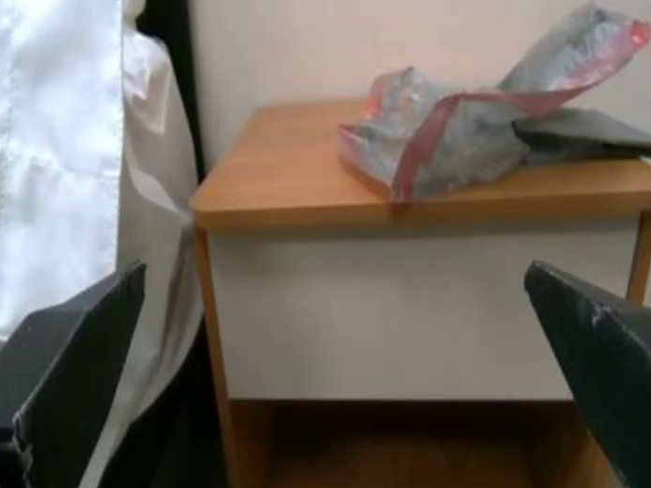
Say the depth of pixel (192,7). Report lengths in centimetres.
66 centimetres
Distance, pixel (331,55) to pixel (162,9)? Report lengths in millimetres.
238 millimetres
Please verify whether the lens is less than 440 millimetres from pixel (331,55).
no
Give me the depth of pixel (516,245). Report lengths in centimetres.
39 centimetres
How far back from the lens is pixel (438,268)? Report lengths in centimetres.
40 centimetres
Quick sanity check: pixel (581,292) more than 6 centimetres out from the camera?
yes
